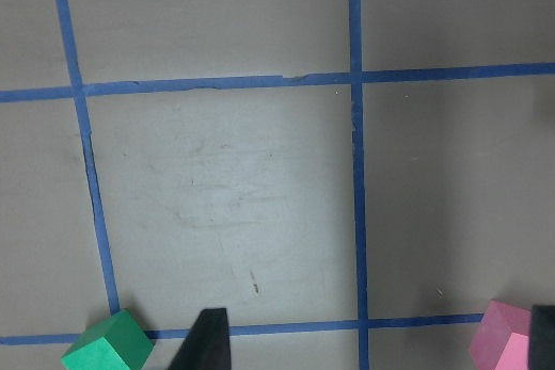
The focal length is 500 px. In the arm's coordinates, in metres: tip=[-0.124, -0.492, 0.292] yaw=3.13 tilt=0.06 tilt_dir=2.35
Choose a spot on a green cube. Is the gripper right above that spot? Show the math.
Green cube: at (114, 347)
Where the gripper would land: (348, 157)
Gap right in the image ≈ -0.212 m
Gap up in the image ≈ -0.159 m
Image right, in the arm's axes = (cos(yaw), sin(yaw)) = (cos(3.13), sin(3.13)) = (-1.000, 0.012)
Image up, in the arm's axes = (-sin(yaw), cos(yaw)) = (-0.012, -1.000)
Move = gap right × image right + gap up × image up = -0.212 × (-1.000, 0.012) + (-0.159) × (-0.012, -1.000) = (0.214, 0.156) m
Target = tip + move = (-0.124, -0.492) + (0.214, 0.156) = (0.090, -0.336) m
Length of the move = √(0.214² + 0.156²) = 0.265 m
Lined up (within 0.02 m)? 0.265 ≥ 0.02, so no
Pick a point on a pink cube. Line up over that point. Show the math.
Pink cube: at (498, 349)
Where the gripper would land: (348, 157)
Gap right in the image ≈ 0.131 m
Gap up in the image ≈ -0.168 m
Image right, in the arm's axes = (cos(yaw), sin(yaw)) = (cos(3.13), sin(3.13)) = (-1.000, 0.012)
Image up, in the arm's axes = (-sin(yaw), cos(yaw)) = (-0.012, -1.000)
Move = gap right × image right + gap up × image up = 0.131 × (-1.000, 0.012) + (-0.168) × (-0.012, -1.000) = (-0.129, 0.170) m
Target = tip + move = (-0.124, -0.492) + (-0.129, 0.170) = (-0.253, -0.322) m
Length of the move = √((-0.129)² + 0.170²) = 0.213 m
Already lined up (within 0.02 m)? 0.213 ≥ 0.02, so no
